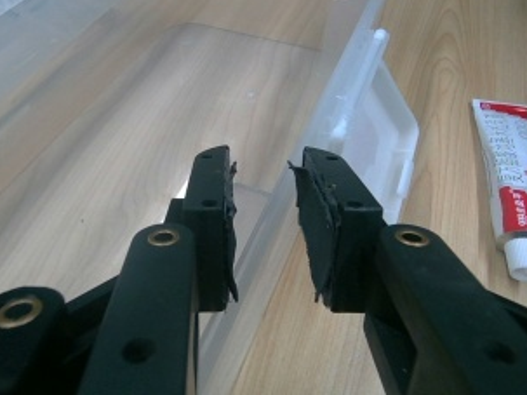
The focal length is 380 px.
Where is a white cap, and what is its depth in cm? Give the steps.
Pixel: (522, 249)
Edge pixels: (524, 237), (524, 281)
Span in the image = 281 - 237 = 44 px
Physical span ≈ 2.1 cm
Depth = focal length · physical span / span in the image = 380 · 2.1 / 44 = 18.1 cm
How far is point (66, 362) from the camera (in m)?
0.06
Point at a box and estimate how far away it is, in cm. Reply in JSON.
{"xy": [39, 136], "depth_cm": 25.9}
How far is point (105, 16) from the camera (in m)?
0.35
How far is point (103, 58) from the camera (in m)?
0.31
